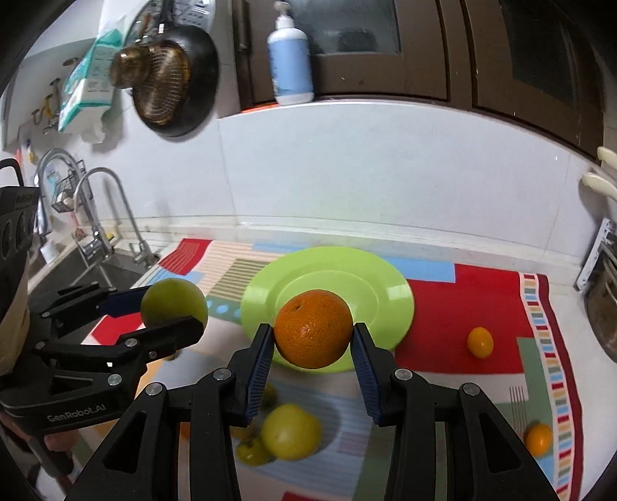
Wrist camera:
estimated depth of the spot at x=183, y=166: 0.393 m.
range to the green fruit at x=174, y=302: 0.129 m.
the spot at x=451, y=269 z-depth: 0.320 m.
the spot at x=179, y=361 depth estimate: 0.244 m.
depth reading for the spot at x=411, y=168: 0.291 m.
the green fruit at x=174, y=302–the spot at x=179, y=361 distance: 0.169 m.
